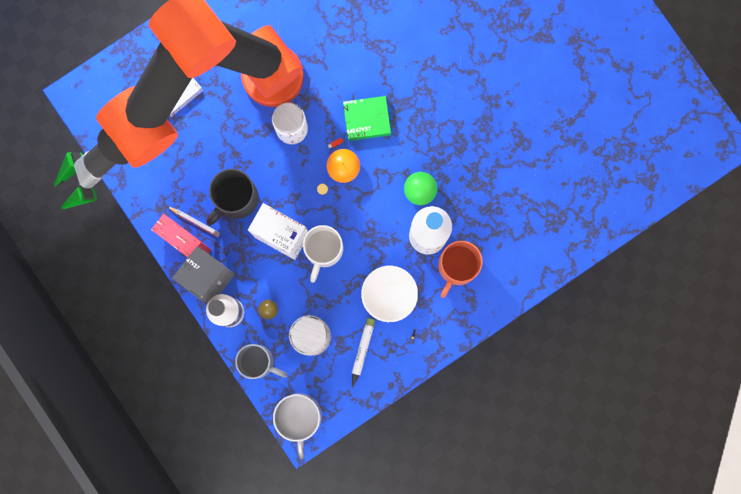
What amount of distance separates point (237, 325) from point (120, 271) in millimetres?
728

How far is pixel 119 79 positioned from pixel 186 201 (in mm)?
287

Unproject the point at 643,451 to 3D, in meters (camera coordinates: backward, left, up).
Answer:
(-3.364, -0.664, -0.497)

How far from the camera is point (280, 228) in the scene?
2615 millimetres

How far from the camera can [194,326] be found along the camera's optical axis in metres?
3.391

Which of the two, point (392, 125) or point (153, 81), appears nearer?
point (153, 81)

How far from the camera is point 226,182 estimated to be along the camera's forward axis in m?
2.791

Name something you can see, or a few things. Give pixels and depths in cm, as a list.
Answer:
- jar [309, 336]: 261.6 cm

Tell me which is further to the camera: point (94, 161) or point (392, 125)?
point (392, 125)

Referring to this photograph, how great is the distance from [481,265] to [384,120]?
356mm

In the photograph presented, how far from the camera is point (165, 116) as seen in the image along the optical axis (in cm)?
227.9

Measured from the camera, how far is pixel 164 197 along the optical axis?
2.792 metres

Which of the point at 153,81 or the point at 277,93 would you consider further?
the point at 277,93

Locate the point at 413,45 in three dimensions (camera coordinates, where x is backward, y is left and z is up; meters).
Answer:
(-2.818, -0.087, 0.411)

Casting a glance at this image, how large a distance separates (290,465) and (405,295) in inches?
30.77

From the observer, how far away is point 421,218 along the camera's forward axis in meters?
2.568

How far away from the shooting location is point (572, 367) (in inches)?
133.12

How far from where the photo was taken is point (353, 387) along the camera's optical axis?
9.026 feet
